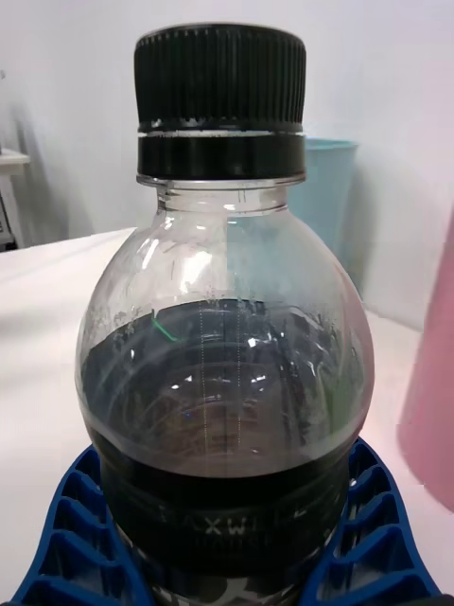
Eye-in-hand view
[request] Is the spot at pixel 396,122 nearer to the point the photo was taken from than the spot at pixel 18,195?
[reply] Yes
[request] Checking: how far is the spot at pixel 411,297 from my camera right now (millimeters)? Leave out the unit.
[reply] 486
[request] Work out how far the spot at pixel 387,120 is from the camera's viewpoint. (in millimeters) Leave out the unit.
[reply] 444
[request] Work out how far the spot at pixel 396,122 is from the spot at pixel 388,257. (in millimeters) Leave out the unit.
[reply] 163
[request] Check whether the distance from the camera to the spot at pixel 96,188 is below 600 mm.
[reply] No
[request] Find the depth of the spot at pixel 388,257. (in millimeters) Leave out the unit.
[reply] 494
[request] Estimate the camera's range to the spot at pixel 356,205. (in millimeters) Leave out the unit.
[reply] 510
[request] What is the distance between the spot at pixel 411,297 and the spot at pixel 387,120, measured point to point (millimeters)? Leave out the unit.
[reply] 222
